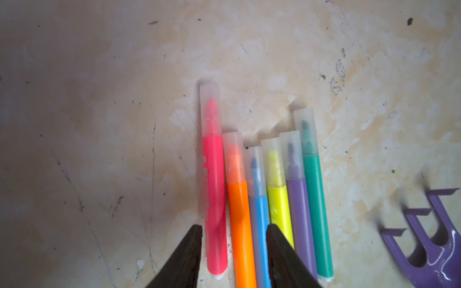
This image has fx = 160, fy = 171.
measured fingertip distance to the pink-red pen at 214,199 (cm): 2.8
